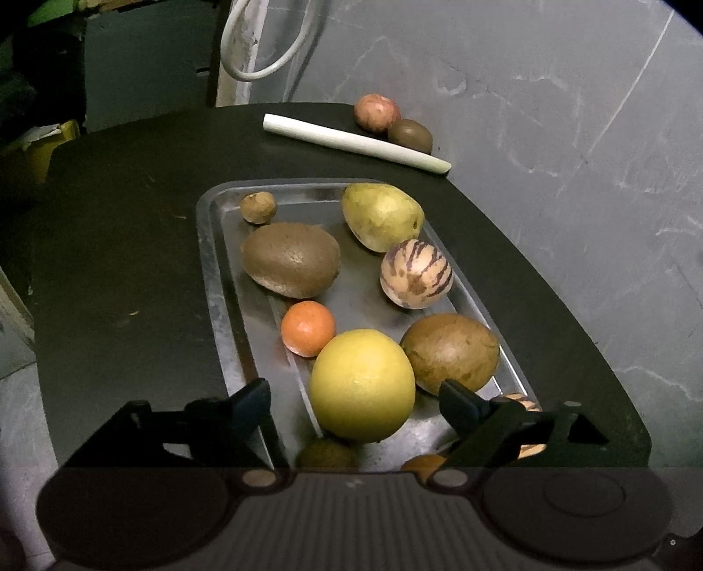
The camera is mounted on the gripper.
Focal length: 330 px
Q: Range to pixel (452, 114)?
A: Depth: 370mm.
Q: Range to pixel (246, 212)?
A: Depth: 240mm.
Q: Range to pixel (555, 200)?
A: Depth: 313mm.
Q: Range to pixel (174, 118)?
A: Depth: 323mm.
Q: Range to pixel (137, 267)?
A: Depth: 198mm.
